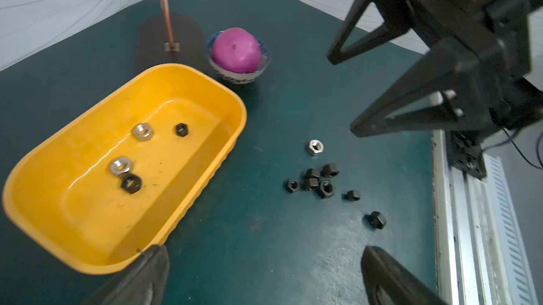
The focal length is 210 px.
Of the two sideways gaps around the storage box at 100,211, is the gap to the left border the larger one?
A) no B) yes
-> A
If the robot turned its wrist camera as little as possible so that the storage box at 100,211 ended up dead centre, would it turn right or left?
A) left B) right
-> A
